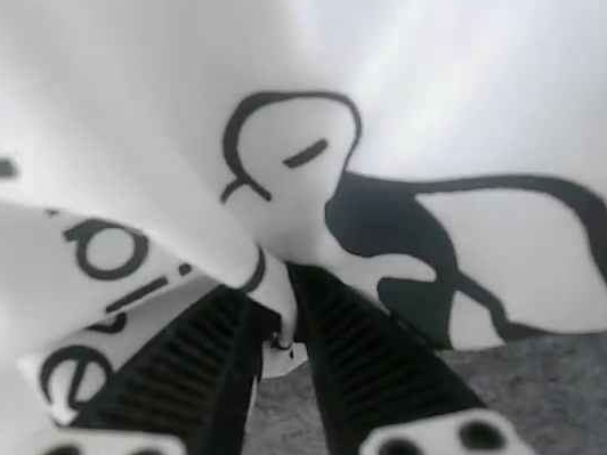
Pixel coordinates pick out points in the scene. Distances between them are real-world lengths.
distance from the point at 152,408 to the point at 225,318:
2 centimetres
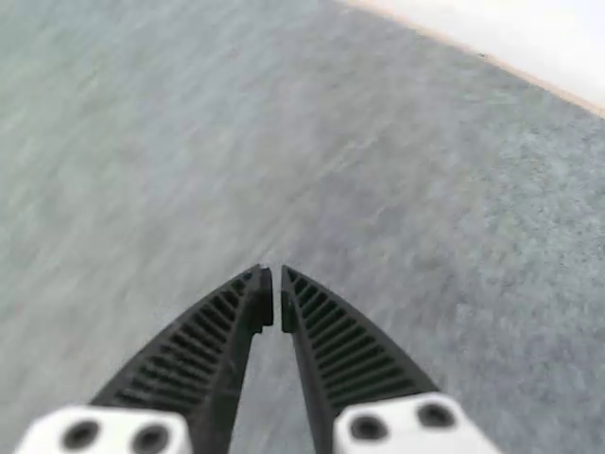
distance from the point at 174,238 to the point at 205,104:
8 centimetres
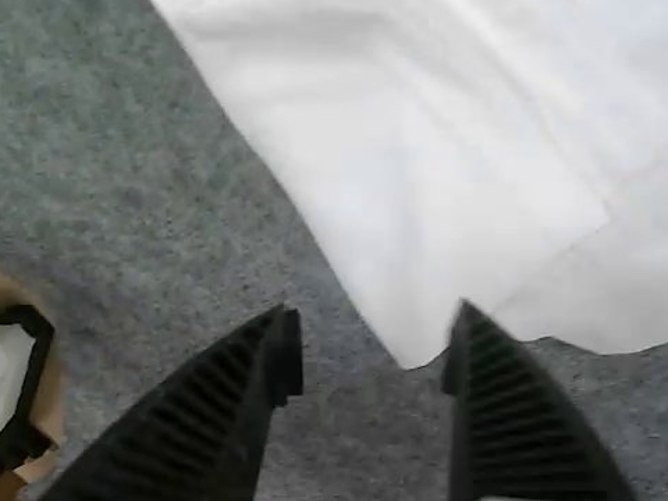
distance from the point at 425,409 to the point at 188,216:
11 centimetres
